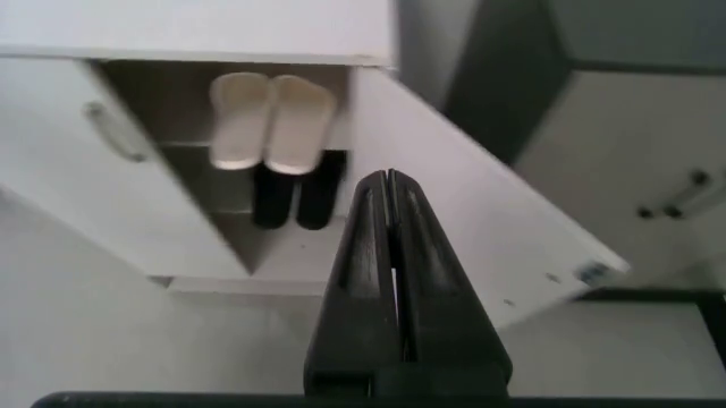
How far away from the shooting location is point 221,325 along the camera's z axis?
1086mm

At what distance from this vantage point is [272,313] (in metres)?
1.094

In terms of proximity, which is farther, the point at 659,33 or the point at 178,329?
the point at 178,329

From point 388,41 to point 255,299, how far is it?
0.926 metres

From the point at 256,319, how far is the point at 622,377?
104.6 centimetres

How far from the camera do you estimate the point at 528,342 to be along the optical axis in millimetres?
1069

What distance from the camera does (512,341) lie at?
1.066 meters

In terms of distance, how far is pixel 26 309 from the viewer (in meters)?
1.138

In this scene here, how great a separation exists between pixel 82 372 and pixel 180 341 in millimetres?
275

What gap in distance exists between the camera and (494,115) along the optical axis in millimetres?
565

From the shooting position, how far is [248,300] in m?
1.129

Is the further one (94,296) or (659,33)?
(94,296)

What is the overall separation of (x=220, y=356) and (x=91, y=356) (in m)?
0.375

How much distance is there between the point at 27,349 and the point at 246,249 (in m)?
0.716

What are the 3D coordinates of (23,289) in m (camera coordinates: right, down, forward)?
(-1.070, 0.280, 1.172)

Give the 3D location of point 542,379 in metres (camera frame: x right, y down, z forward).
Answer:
(0.508, 0.494, 1.022)

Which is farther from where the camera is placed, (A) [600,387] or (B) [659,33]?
(A) [600,387]

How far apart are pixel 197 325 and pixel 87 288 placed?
0.405 m

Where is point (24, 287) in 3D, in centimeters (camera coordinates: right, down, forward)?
(-107.0, 27.4, 117.6)

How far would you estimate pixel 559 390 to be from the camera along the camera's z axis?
982mm

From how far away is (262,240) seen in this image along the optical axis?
1067mm
